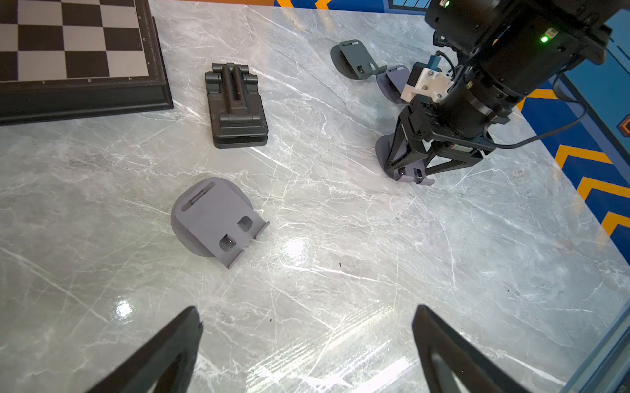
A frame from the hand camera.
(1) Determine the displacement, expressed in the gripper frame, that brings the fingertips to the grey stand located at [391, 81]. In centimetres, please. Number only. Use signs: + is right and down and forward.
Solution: [+15.3, -7.7, +38.2]
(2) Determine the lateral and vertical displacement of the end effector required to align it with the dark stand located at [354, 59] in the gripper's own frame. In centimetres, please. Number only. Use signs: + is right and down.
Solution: [+8.4, -11.0]
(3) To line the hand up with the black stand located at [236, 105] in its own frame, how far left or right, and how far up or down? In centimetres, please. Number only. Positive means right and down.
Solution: [-8.7, -5.6]
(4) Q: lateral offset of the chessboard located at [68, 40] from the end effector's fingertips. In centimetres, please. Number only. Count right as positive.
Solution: -25.7
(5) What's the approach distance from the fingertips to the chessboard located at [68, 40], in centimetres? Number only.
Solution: 21.8
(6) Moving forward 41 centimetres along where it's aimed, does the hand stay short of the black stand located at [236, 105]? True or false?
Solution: False.
